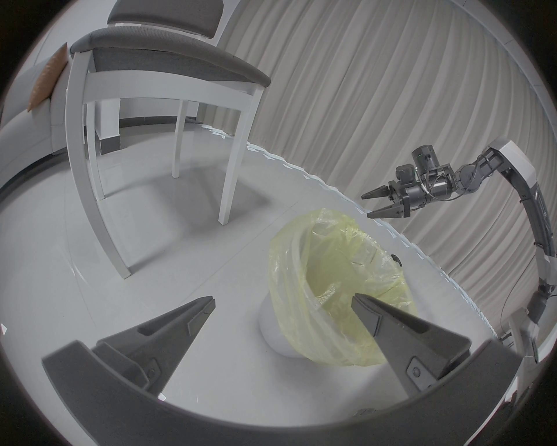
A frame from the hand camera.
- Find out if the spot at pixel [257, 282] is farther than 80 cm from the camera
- no
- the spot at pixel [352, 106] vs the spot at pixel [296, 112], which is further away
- the spot at pixel [296, 112]
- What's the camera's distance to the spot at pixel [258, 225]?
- 56.4 cm
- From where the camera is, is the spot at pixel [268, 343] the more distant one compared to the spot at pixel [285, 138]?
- no
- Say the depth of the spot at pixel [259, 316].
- 32.0 cm
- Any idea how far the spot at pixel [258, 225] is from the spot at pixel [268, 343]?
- 38.9 cm
